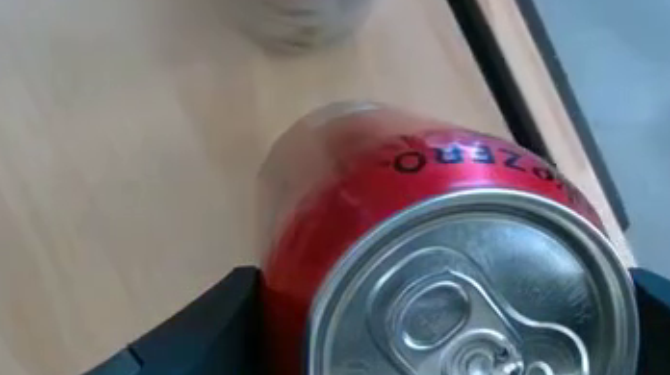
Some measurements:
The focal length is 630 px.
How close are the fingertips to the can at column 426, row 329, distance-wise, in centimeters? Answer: 1.8
